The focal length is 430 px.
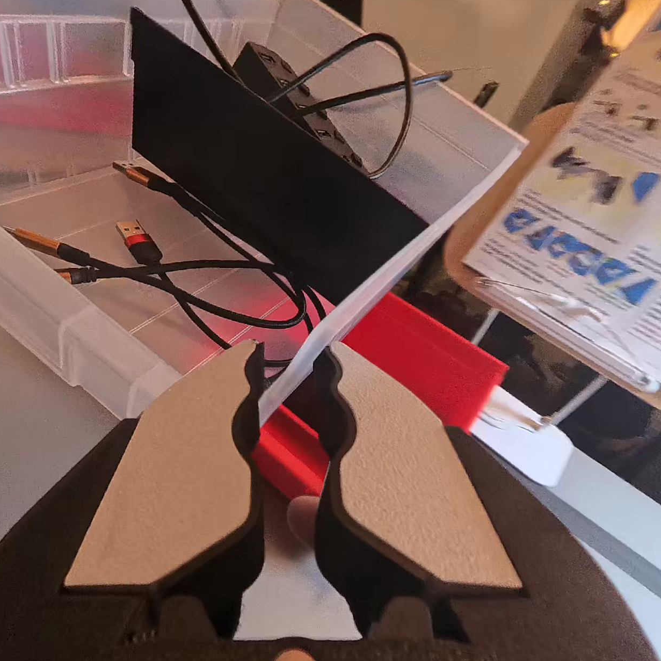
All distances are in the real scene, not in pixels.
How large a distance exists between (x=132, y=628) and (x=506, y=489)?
0.213 feet

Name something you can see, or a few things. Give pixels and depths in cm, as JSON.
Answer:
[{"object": "red bin", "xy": [421, 350], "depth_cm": 55.4}, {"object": "black USB hub", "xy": [298, 99], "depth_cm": 29.2}]

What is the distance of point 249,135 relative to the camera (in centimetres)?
22.4

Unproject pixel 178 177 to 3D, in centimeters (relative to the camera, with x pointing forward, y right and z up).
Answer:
(25.6, -9.0, 8.7)

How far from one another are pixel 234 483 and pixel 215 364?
4.2 cm

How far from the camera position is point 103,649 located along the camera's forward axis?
0.160 feet

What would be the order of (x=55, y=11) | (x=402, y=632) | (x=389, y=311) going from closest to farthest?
(x=402, y=632) < (x=55, y=11) < (x=389, y=311)

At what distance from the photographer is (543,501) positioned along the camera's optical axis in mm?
507

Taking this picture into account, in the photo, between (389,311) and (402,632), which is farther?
(389,311)

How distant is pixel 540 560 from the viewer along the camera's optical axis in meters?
0.066

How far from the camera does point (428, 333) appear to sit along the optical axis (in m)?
0.546

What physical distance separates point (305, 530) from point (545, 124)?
53.8 centimetres

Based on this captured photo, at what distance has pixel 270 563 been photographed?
306 mm

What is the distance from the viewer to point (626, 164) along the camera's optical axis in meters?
0.521

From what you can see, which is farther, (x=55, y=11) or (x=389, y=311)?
(x=389, y=311)

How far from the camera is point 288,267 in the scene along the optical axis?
0.844ft

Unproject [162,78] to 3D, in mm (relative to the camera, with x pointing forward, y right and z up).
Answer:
(229, -87, 126)

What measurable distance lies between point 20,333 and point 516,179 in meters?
0.554
